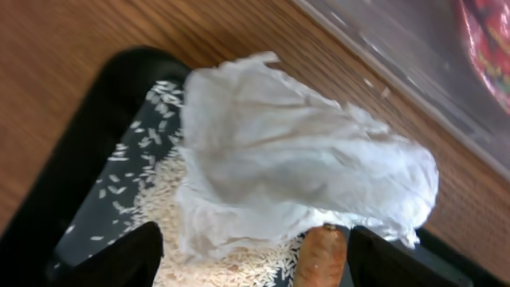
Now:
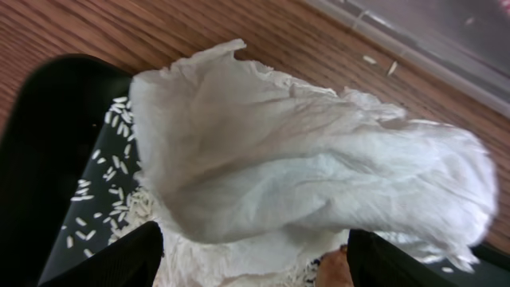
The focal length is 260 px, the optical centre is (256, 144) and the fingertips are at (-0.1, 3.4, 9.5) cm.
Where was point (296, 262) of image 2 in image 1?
[287, 232]
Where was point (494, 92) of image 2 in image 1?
[457, 124]
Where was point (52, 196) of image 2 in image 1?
[93, 153]
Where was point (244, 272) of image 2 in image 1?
[246, 235]
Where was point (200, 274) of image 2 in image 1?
[211, 233]
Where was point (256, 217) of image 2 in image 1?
[268, 190]
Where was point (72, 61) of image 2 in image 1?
[138, 51]
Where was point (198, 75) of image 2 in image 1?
[241, 77]
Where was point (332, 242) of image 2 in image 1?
[318, 220]
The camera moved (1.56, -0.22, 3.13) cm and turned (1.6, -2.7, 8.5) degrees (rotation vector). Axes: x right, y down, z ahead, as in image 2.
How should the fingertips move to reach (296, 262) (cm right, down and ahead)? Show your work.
Match in image 1: (287, 232)
Lens distortion: small
Without the rotation = (287, 232) rotated by (-1.6, 2.7, -8.5) degrees = (313, 234)
Disparity in y = 234 - 262 = -28 px
Pixels from centre = 234 - 144 = 90 px
Depth = (focal length * move down - pixels from centre * move ahead) / disparity = (260 * (-0.22) - 90 * 3.13) / (-28) = (-57.2 - 281.7) / (-28) = -338.9 / (-28) = 12.1 cm
Right of the camera = (x - centre x) * depth / focal length = (296 - 256) * 12.1 / 260 = 1.9 cm
Down from the camera = (y - centre y) * depth / focal length = (262 - 144) * 12.1 / 260 = 5.5 cm
From the fingertips = (right, down, depth) - fingertips = (1.9, 5.5, 12.1) - (-0.1, 3.4, 9.5) = (2.0, 2.1, 2.6) cm
Would the fingertips close on that exact spot? no
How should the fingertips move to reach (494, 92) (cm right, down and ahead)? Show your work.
Match in image 1: (457, 124)
Lens distortion: small
Without the rotation = (457, 124) rotated by (-1.6, 2.7, -8.5) degrees = (472, 99)
Disparity in x = 472 - 494 = -22 px
Pixels from centre = 472 - 256 = 216 px
Depth = (focal length * move right - pixels from centre * move ahead) / disparity = (260 * 1.56 - 216 * 3.13) / (-22) = (405.6 - 676.08) / (-22) = -270.48 / (-22) = 12.3 cm
Right of the camera = (x - centre x) * depth / focal length = (494 - 256) * 12.3 / 260 = 11.3 cm
Down from the camera = (y - centre y) * depth / focal length = (92 - 144) * 12.3 / 260 = -2.5 cm
From the fingertips = (right, down, depth) - fingertips = (11.3, -2.5, 12.3) - (-0.1, 3.4, 9.5) = (11.4, -5.9, 2.8) cm
Would the fingertips close on that exact spot? no
